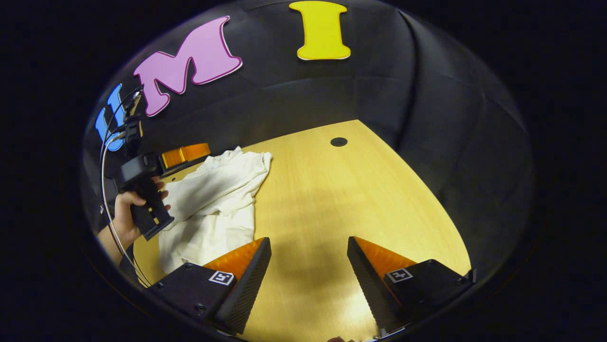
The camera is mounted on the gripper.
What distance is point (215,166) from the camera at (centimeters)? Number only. 50.6
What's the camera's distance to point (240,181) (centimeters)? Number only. 40.8
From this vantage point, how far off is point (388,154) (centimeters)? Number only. 39.6
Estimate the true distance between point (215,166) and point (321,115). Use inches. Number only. 18.0
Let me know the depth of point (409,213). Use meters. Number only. 0.250
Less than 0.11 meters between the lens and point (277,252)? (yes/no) No.
